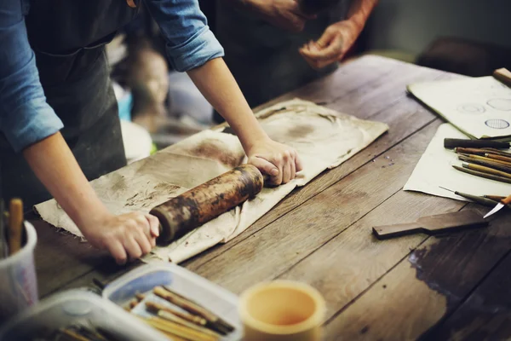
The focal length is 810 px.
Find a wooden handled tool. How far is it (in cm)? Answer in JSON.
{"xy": [433, 224], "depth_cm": 181.2}
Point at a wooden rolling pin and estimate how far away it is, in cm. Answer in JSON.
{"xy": [207, 201], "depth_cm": 181.3}
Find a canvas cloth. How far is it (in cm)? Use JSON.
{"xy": [219, 158], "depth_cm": 209.3}
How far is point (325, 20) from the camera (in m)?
2.76
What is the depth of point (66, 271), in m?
1.69
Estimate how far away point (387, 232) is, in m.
1.79
